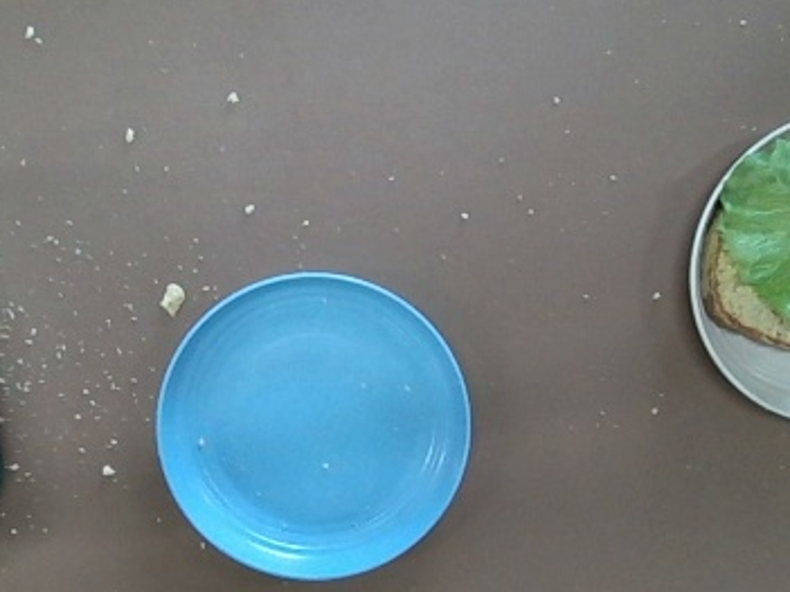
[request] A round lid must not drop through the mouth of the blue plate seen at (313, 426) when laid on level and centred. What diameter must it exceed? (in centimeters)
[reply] 18.4cm.
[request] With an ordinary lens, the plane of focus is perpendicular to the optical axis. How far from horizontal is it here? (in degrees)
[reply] 6°.
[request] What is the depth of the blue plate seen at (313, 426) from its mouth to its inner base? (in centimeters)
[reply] 1.6cm.
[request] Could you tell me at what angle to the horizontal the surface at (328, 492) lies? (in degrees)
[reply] 2°.
